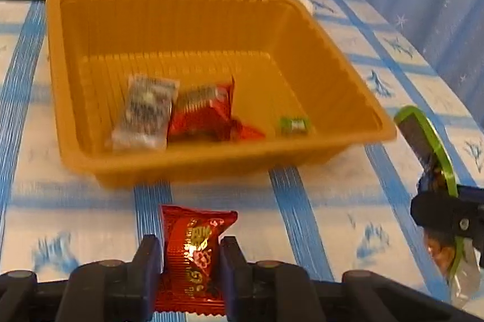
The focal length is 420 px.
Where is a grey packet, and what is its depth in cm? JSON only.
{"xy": [144, 111], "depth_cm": 33.7}
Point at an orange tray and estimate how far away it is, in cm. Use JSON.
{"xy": [348, 81], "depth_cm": 36.9}
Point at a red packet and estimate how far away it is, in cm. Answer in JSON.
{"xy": [202, 114], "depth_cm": 32.8}
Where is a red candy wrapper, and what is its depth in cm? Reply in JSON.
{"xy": [194, 255], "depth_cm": 14.1}
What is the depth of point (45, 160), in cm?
31.2
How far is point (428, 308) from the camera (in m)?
0.074
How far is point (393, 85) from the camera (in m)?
0.497
